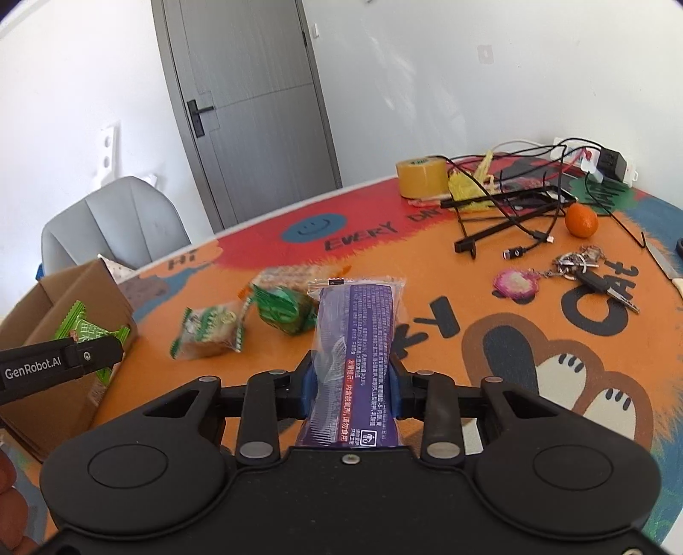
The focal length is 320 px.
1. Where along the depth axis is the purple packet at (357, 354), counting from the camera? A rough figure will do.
Roughly 12 centimeters from the viewpoint.
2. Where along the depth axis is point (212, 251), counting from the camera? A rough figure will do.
Roughly 46 centimeters from the viewpoint.
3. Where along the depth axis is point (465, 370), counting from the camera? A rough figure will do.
Roughly 20 centimeters from the viewpoint.
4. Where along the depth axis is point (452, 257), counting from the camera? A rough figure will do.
Roughly 32 centimeters from the viewpoint.
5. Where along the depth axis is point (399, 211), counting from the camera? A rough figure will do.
Roughly 44 centimeters from the viewpoint.
